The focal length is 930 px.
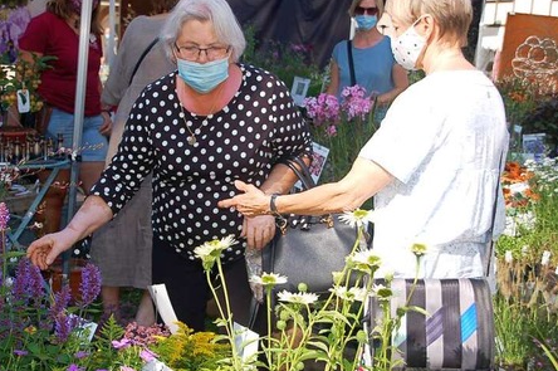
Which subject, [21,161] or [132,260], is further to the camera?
[132,260]

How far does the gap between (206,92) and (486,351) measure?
119cm

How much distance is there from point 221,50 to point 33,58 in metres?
1.77

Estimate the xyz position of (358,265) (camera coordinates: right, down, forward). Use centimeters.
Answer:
(16, 16, 187)

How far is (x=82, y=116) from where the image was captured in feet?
14.3

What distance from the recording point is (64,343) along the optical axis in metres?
2.29

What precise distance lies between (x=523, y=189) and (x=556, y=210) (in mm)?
539

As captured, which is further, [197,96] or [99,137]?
[99,137]

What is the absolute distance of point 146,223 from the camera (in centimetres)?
440

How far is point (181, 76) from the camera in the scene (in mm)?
2894

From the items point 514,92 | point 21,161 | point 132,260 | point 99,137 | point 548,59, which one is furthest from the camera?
point 548,59

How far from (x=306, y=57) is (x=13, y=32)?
6711 millimetres

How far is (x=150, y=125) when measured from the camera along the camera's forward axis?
9.76ft

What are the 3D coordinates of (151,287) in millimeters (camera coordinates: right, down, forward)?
(-353, 282, 2559)

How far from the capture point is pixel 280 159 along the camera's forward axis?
10.0 feet

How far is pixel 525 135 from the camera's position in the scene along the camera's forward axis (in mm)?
6793

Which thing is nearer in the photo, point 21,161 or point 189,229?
point 189,229

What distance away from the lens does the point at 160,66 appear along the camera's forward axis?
416 centimetres

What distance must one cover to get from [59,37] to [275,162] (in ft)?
7.88

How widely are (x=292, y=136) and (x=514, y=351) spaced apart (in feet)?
4.80

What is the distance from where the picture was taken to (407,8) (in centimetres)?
238

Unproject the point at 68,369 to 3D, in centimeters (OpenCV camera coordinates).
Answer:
(-48, 42, 208)

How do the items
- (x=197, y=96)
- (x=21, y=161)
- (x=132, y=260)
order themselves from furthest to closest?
1. (x=132, y=260)
2. (x=21, y=161)
3. (x=197, y=96)
